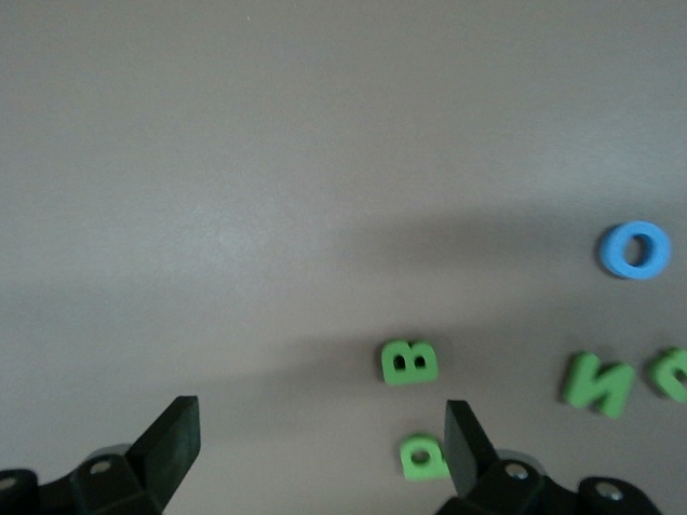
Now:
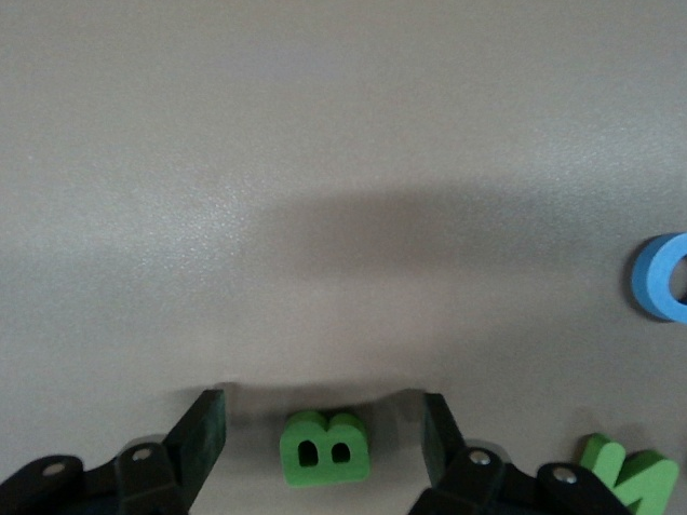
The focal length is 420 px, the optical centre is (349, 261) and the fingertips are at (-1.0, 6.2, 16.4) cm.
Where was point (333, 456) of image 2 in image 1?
[415, 365]
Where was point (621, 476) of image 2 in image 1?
[598, 376]
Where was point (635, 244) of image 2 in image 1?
[601, 229]
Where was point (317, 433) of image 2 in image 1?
[404, 349]
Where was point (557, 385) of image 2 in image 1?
[554, 320]
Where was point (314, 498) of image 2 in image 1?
[401, 394]
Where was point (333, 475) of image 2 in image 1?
[415, 377]
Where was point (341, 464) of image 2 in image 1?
[420, 370]
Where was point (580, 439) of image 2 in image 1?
[570, 353]
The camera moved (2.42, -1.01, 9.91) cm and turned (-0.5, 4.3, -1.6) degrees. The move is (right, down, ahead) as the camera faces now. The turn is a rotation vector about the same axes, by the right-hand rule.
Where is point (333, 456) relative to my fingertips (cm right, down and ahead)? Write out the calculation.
In image 1: (415, 365)
Lens distortion: small
With the camera's turn undone = (415, 365) rotated by (0.5, -4.3, 1.6) degrees = (380, 362)
Disparity in y = 362 - 456 = -94 px
Pixels from centre = 362 - 261 = 101 px
Depth = (focal length * move down - pixels from centre * move ahead) / disparity = (420 * (-1.01) - 101 * 9.91) / (-94) = (-424.2 - 1000.91) / (-94) = -1425.11 / (-94) = 15.2 cm
Right of the camera = (x - centre x) * depth / focal length = (333 - 349) * 15.2 / 420 = -0.6 cm
Down from the camera = (y - centre y) * depth / focal length = (456 - 261) * 15.2 / 420 = 7.1 cm
From the fingertips = (right, down, depth) - fingertips = (-0.6, 7.1, 15.2) - (-1.0, 6.2, 16.4) = (0.4, 0.9, -1.2) cm
Would the fingertips close on that exact spot? yes
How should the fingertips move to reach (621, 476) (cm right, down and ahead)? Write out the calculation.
In image 1: (598, 376)
Lens distortion: small
With the camera's turn undone = (598, 376) rotated by (0.5, -4.3, 1.6) degrees = (554, 374)
Disparity in y = 374 - 476 = -102 px
Pixels from centre = 374 - 261 = 113 px
Depth = (focal length * move down - pixels from centre * move ahead) / disparity = (420 * (-1.01) - 113 * 9.91) / (-102) = (-424.2 - 1119.83) / (-102) = -1544.03 / (-102) = 15.1 cm
Right of the camera = (x - centre x) * depth / focal length = (621 - 349) * 15.1 / 420 = 9.8 cm
Down from the camera = (y - centre y) * depth / focal length = (476 - 261) * 15.1 / 420 = 7.7 cm
From the fingertips = (right, down, depth) - fingertips = (9.8, 7.7, 15.1) - (-1.0, 6.2, 16.4) = (10.8, 1.5, -1.3) cm
Would the fingertips close on that exact spot? no
